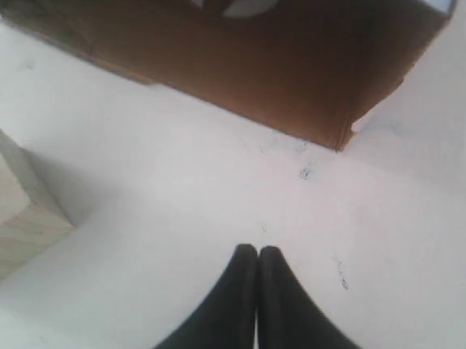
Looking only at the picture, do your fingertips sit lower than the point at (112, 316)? No.
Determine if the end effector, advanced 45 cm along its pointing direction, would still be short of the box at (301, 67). No.
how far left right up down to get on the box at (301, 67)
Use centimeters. I'd say 3.3 cm to the right and 4.2 cm up.
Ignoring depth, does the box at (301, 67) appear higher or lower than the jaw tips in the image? The box at (301, 67) is higher in the image.
